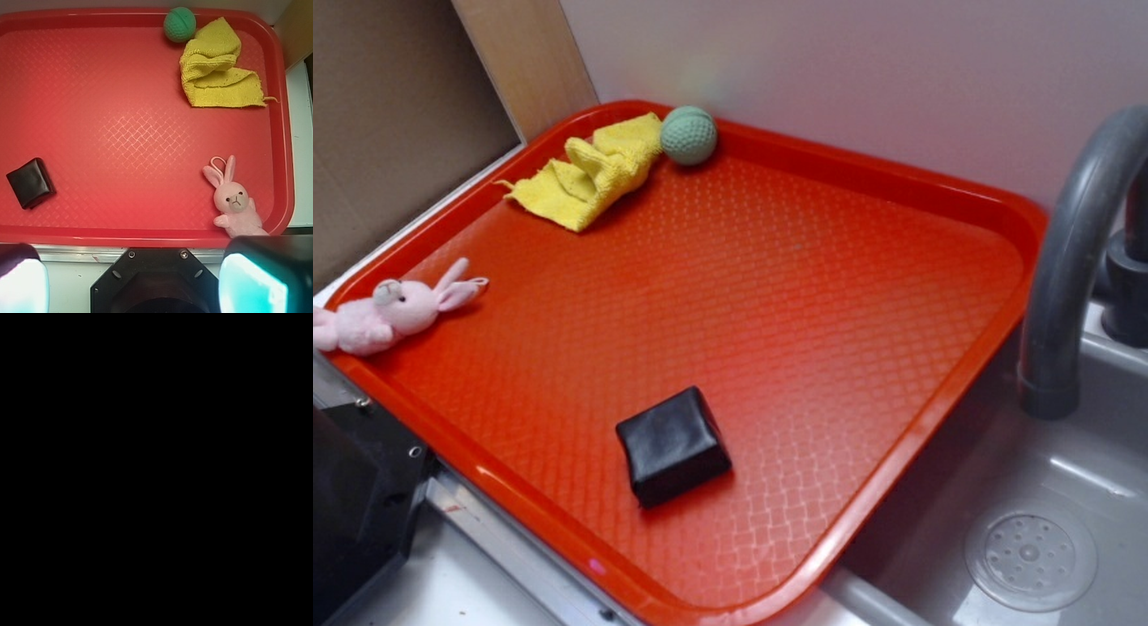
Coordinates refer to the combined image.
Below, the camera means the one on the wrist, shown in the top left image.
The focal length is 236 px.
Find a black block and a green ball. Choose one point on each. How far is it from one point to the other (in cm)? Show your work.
Black block: pixel (29, 182), depth ≈ 28.0 cm
Green ball: pixel (179, 23), depth ≈ 27.4 cm
Gap in the image plane ≈ 26.3 cm
Depth gap = 28.0 − 27.4 = 0.6 cm
Total distance = √(gap in the image plane² + depth gap²) = √(26.3² + 0.6²) = 26.3 cm
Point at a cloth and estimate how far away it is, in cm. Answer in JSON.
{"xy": [216, 68], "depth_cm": 27.8}
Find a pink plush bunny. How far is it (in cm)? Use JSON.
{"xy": [234, 200], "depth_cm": 26.7}
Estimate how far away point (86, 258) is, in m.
0.294
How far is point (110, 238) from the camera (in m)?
0.274
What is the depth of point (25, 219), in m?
0.294
